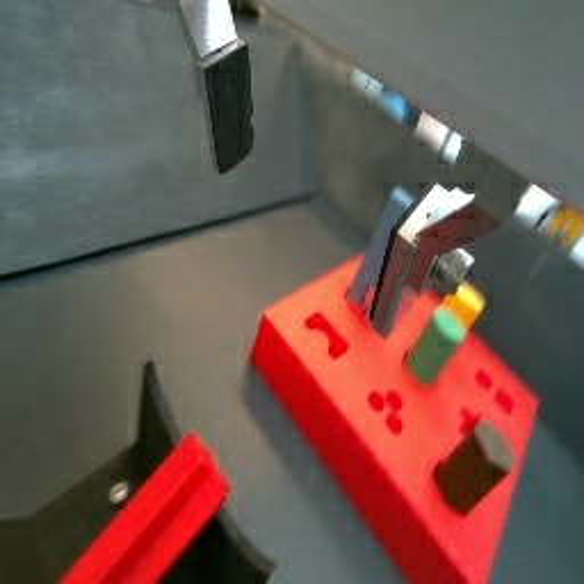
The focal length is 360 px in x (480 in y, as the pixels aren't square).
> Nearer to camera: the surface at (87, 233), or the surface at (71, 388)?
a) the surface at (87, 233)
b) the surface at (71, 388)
b) the surface at (71, 388)
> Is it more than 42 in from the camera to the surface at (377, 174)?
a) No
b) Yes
a) No
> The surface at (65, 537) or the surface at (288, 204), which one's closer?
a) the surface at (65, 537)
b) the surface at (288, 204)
a) the surface at (65, 537)
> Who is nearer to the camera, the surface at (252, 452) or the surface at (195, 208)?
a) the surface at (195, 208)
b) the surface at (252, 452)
b) the surface at (252, 452)
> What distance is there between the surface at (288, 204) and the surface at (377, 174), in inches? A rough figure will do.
6 in
